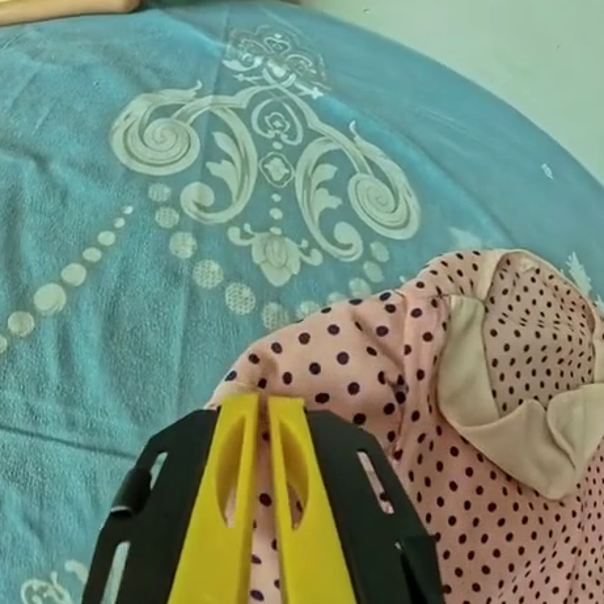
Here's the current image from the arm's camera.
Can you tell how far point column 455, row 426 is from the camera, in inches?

9.8 inches

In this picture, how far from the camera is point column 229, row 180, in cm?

26.7 centimetres

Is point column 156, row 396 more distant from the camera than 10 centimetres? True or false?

True

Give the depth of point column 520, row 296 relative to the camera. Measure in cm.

32.8 centimetres

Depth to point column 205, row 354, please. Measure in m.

0.208 metres

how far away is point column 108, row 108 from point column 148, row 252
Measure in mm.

151 millimetres

